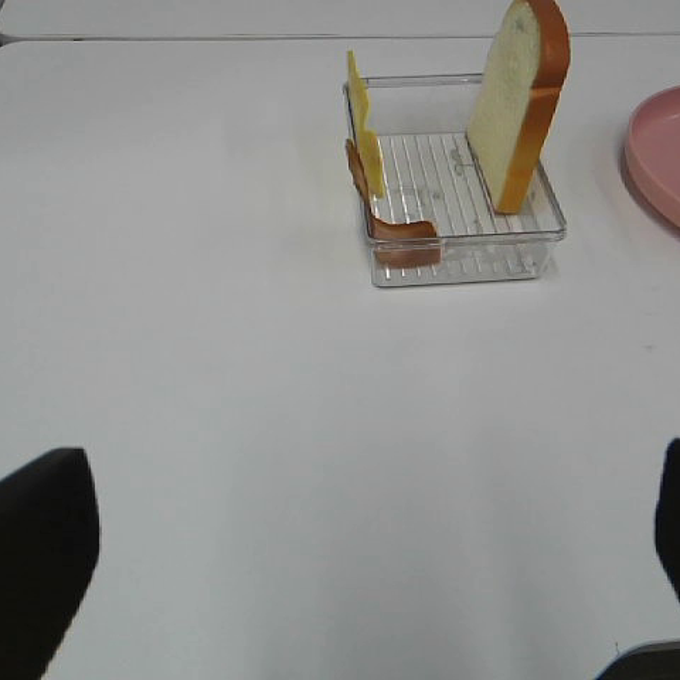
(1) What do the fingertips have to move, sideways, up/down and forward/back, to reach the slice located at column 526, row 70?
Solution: 11 centimeters right, 6 centimeters up and 39 centimeters forward.
